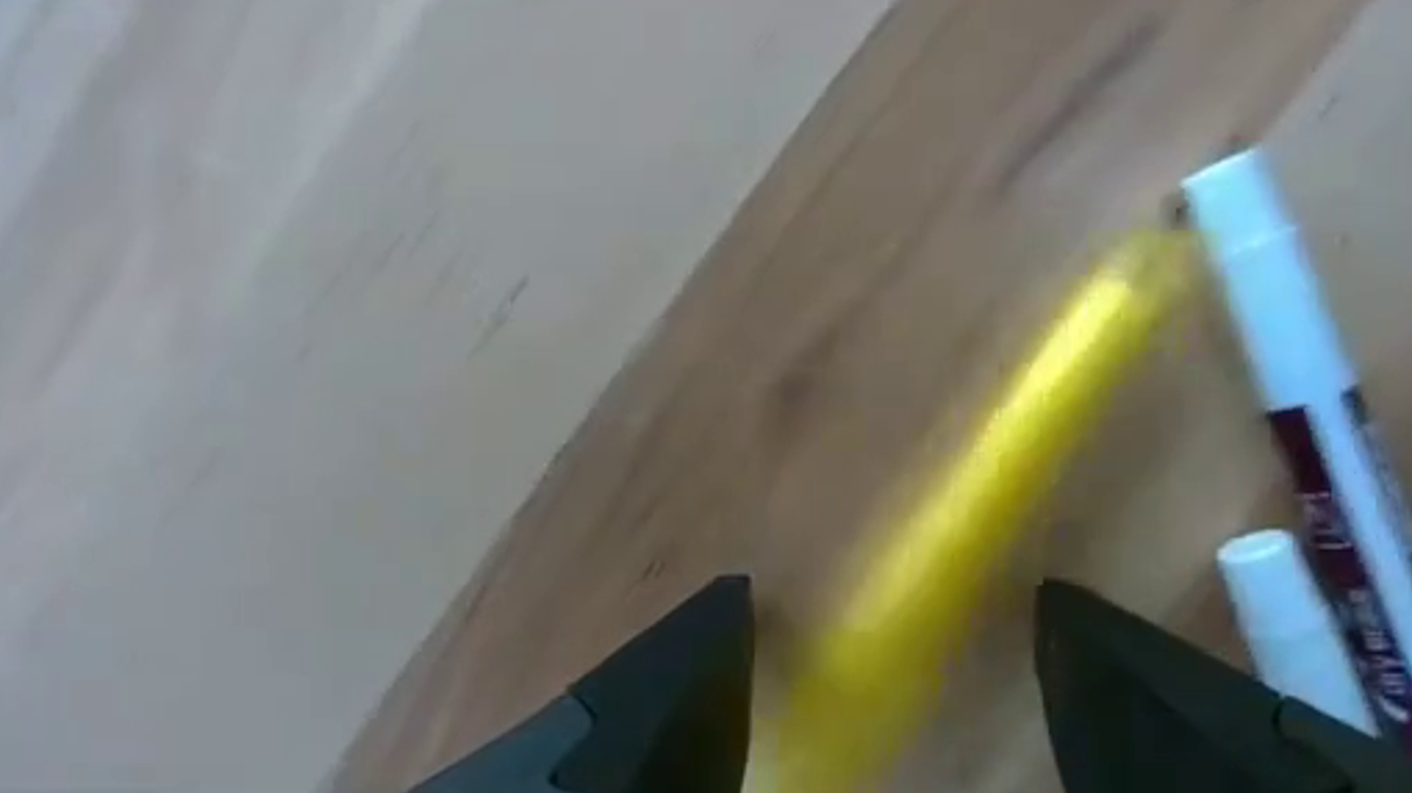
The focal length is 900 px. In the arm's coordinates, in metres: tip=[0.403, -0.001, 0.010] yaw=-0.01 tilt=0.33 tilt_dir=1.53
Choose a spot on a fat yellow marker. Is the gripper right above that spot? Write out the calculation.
Fat yellow marker: pixel (866, 683)
Going straight down, the gripper lands at: (911, 629)
Offset right in the image ≈ -0.006 m
Offset up in the image ≈ -0.007 m
Image right, in the arm's axes = (cos(yaw), sin(yaw)) = (cos(-0.01), sin(-0.01)) = (1.000, -0.010)
Image up, in the arm's axes = (-sin(yaw), cos(yaw)) = (0.010, 1.000)
Move = offset right × image right + offset up × image up = -0.006 × (1.000, -0.010) + (-0.007) × (0.010, 1.000) = (-0.006, -0.007) m
Target = tip + move = (0.403, -0.001) + (-0.006, -0.007) = (0.397, -0.008) m
Distance to move = √((-0.006)² + (-0.007)²) = 0.009 m
Lined up (within 0.02 m)? 0.009 < 0.02, so yes
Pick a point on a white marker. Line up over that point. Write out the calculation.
White marker: pixel (1366, 558)
Going straight down, the gripper lands at: (911, 629)
Offset right in the image ≈ 0.051 m
Offset up in the image ≈ 0.010 m
Image right, in the arm's axes = (cos(yaw), sin(yaw)) = (cos(-0.01), sin(-0.01)) = (1.000, -0.010)
Image up, in the arm's axes = (-sin(yaw), cos(yaw)) = (0.010, 1.000)
Move = offset right × image right + offset up × image up = 0.051 × (1.000, -0.010) + 0.010 × (0.010, 1.000) = (0.051, 0.009) m
Target = tip + move = (0.403, -0.001) + (0.051, 0.009) = (0.454, 0.008) m
Distance to move = √(0.051² + 0.009²) = 0.052 m
Already lined up (within 0.02 m)? 0.052 ≥ 0.02, so no
